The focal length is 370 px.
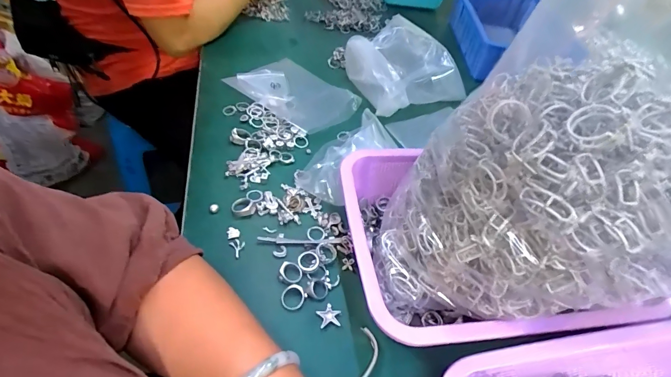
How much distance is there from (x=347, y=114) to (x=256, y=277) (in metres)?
0.302

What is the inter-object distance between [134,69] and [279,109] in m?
0.418

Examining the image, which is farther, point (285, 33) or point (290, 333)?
point (285, 33)

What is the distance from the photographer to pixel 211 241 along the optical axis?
16.03 inches

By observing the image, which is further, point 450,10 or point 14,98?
point 14,98

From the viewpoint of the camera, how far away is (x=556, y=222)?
21.1 centimetres

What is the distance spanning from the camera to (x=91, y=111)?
4.080 ft

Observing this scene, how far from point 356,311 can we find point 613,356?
0.214 metres

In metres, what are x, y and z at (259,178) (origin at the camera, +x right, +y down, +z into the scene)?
(-0.098, -0.013, 0.471)

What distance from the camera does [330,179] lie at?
452 mm

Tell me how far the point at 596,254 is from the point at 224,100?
0.500m

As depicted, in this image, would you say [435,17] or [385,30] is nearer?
[385,30]

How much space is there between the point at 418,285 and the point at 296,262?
135 millimetres

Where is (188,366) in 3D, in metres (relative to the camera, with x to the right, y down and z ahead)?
(-0.110, 0.134, 0.274)

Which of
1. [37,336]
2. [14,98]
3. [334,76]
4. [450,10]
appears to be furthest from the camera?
[14,98]

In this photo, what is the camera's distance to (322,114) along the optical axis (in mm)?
557

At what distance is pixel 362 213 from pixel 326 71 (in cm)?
34.1

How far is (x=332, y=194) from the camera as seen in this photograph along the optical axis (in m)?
0.453

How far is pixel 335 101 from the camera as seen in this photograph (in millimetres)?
573

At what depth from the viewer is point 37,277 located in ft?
0.623

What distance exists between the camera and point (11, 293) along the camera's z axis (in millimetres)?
178

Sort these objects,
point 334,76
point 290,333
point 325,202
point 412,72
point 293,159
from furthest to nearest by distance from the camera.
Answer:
point 334,76
point 412,72
point 293,159
point 325,202
point 290,333

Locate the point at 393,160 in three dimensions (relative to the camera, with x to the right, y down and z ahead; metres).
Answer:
(0.068, -0.033, 0.428)
